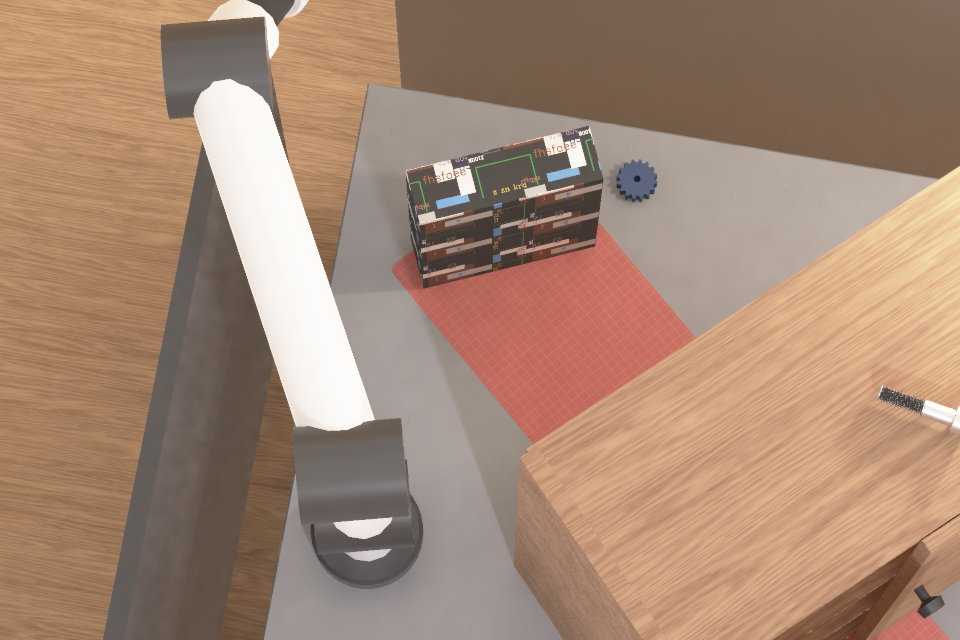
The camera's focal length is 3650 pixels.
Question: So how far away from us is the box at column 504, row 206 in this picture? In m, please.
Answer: 3.60 m, roughly.

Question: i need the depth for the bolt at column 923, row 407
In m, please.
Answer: It's about 3.18 m away.

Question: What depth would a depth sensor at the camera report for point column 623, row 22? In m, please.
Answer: 4.14 m or so.

